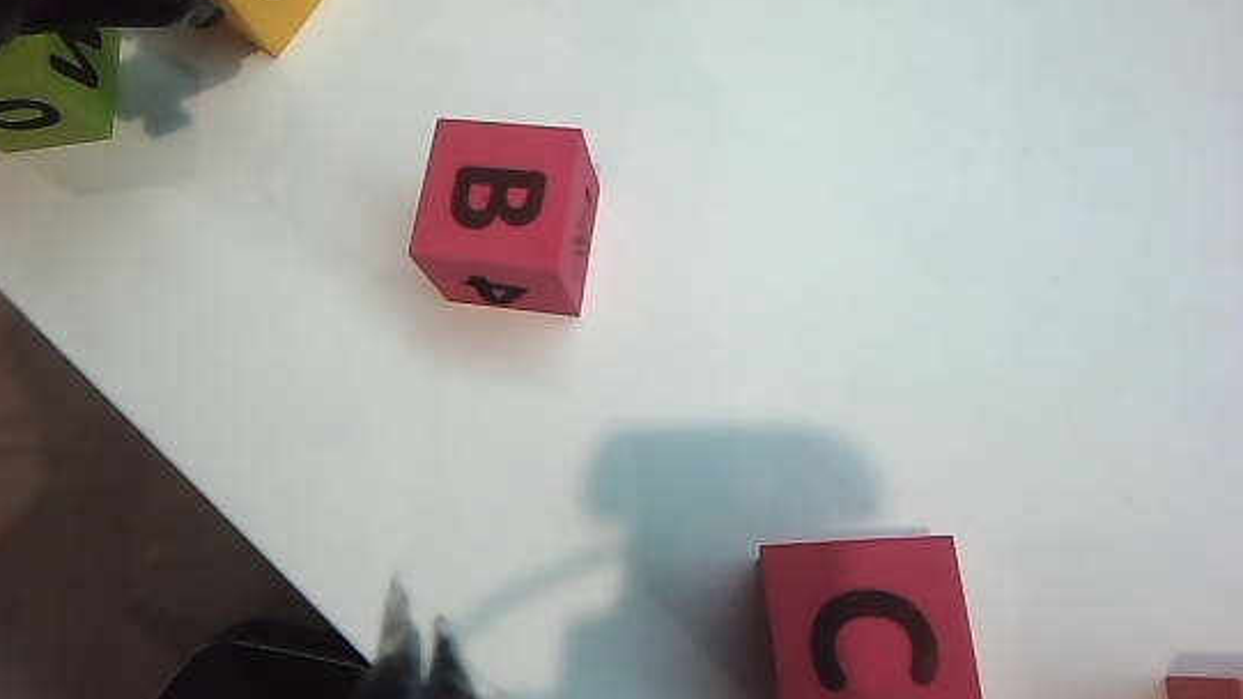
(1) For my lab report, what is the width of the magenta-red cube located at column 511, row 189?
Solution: 6.1 cm
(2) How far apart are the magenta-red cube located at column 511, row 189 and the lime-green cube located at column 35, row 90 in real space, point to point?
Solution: 19.8 cm
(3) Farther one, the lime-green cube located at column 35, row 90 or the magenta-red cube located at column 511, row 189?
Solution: the lime-green cube
